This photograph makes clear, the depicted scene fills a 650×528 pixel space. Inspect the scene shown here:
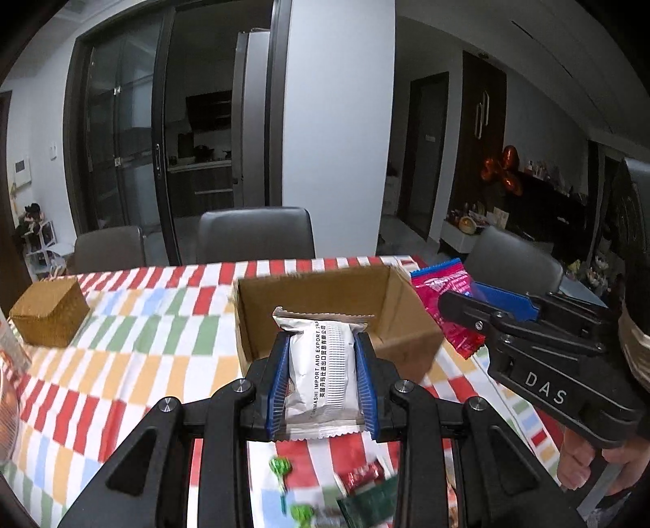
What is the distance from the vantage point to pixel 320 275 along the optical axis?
34.3 cm

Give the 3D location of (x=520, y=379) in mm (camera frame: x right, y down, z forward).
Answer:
(75, 39, 66)

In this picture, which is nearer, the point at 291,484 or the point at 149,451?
the point at 149,451

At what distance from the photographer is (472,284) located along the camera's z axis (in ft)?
0.489

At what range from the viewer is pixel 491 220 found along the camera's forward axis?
2249 mm

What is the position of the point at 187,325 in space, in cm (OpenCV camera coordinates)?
(-26.7, 9.7, 44.1)

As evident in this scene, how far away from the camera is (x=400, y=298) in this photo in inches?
14.21

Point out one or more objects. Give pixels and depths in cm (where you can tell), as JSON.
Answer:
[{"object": "open cardboard box", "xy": [406, 349], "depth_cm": 24.7}, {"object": "dark green packet", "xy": [370, 504]}, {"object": "pink packet", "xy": [443, 284], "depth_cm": 15.5}, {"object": "striped tablecloth", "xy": [122, 366], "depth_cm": 32.4}, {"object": "white snack packet", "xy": [321, 374], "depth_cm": 10.0}, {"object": "woven box", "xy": [49, 313]}]

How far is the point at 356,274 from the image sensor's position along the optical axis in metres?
0.361

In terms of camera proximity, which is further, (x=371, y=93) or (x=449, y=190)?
(x=449, y=190)

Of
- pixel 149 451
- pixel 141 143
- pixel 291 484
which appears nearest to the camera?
pixel 149 451

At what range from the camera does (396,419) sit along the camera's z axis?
0.218 ft

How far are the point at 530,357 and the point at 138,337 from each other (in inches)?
21.99

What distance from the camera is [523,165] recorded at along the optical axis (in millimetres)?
2067

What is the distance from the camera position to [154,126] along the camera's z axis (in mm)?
1026

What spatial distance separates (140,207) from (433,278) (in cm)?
178.0

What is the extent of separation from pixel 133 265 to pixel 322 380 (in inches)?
31.59
